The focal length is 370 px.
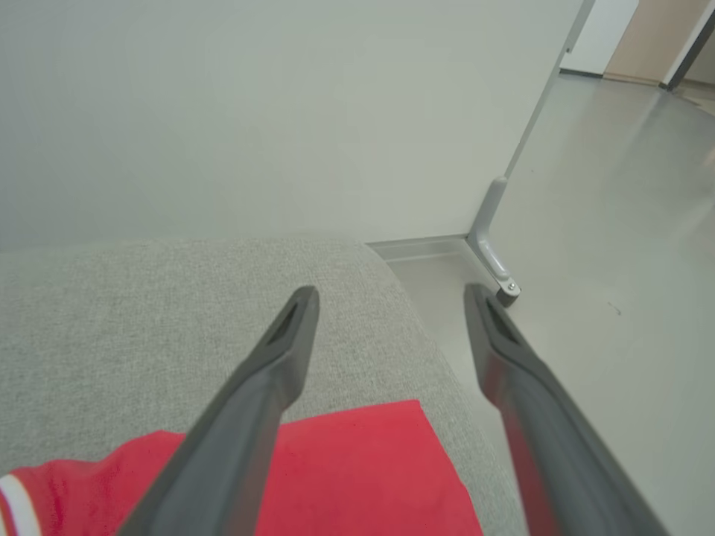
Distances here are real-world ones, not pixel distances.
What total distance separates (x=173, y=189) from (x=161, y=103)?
0.485 ft

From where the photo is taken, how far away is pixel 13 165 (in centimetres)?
49.8

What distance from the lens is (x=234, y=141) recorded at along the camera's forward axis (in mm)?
571

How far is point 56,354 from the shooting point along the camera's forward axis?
233mm

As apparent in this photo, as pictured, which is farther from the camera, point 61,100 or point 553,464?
point 61,100

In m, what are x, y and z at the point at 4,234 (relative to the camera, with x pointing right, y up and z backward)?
(-0.538, 0.051, -0.567)

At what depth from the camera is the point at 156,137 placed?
1.731ft

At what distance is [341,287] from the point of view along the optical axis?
0.329m

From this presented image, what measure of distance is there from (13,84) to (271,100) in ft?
0.988

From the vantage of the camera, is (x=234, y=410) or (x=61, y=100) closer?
(x=234, y=410)

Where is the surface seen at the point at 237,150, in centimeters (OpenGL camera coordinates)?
(-18.8, 18.4, -58.5)

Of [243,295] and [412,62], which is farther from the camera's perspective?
[412,62]

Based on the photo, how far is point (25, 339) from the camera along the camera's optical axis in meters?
0.237

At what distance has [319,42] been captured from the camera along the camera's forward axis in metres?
0.492

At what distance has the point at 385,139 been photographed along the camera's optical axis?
2.049 ft

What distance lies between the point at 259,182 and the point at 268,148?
0.232ft

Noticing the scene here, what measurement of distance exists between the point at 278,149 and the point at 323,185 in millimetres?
117

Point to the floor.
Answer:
(646,334)
